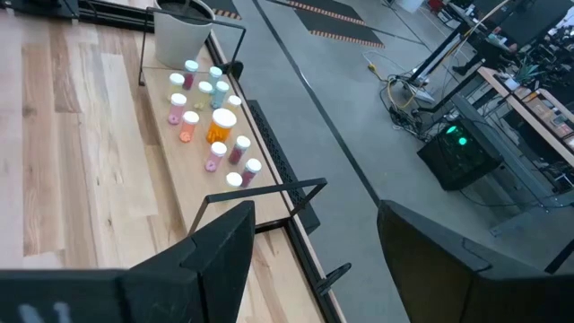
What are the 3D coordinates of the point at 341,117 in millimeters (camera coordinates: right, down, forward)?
(478, -422, 2756)

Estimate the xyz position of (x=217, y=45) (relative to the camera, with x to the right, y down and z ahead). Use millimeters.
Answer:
(-219, -347, 866)

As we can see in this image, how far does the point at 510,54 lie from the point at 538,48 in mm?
336

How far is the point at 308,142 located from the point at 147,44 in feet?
5.381

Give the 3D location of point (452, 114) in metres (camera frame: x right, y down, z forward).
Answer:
(1.718, -0.503, 3.074)

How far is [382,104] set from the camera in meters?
3.304

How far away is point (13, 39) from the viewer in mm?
571

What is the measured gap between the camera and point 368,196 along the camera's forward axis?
7.190ft

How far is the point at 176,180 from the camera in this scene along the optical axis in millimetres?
502

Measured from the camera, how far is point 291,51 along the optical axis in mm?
3111

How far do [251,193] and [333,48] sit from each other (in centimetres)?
362.7

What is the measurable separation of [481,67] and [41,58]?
305.1 cm

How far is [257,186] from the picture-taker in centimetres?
57.4

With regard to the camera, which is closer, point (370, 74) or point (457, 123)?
point (457, 123)

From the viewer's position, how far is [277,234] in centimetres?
58.4

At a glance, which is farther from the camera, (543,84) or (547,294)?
(543,84)

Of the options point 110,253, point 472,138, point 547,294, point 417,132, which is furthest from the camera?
point 417,132

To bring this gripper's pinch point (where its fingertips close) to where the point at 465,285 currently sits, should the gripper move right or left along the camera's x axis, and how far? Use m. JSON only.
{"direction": "right", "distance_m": 0.026}

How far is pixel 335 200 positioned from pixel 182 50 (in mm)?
1529

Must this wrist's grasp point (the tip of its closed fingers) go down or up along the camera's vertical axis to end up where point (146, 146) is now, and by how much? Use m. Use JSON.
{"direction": "up", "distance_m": 0.048}

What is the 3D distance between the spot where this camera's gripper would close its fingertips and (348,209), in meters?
1.963

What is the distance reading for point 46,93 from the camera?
0.534 meters

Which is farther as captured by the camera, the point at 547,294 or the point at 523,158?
the point at 523,158

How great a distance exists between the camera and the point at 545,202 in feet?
7.706

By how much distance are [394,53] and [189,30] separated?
455.1 cm

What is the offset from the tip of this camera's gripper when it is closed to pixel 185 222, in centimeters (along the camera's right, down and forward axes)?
(-17.9, 7.9, 35.6)

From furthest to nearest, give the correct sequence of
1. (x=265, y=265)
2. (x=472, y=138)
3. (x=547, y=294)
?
(x=472, y=138), (x=265, y=265), (x=547, y=294)
